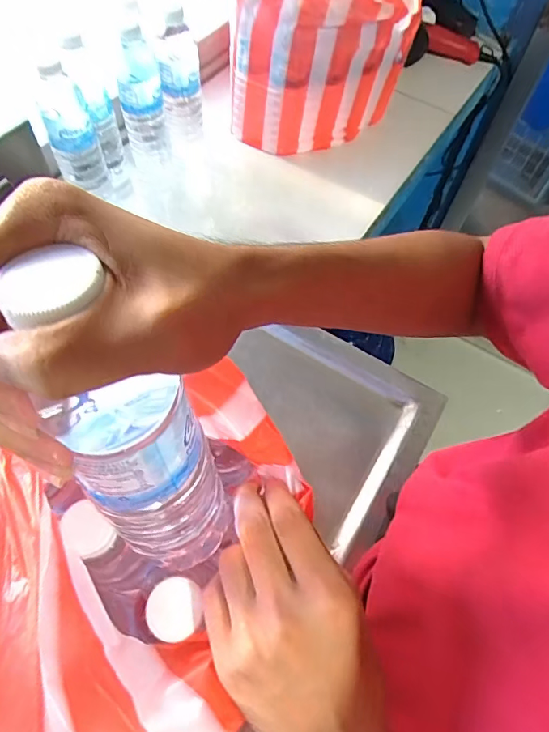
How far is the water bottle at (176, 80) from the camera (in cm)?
70.1
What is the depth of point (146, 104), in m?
0.652
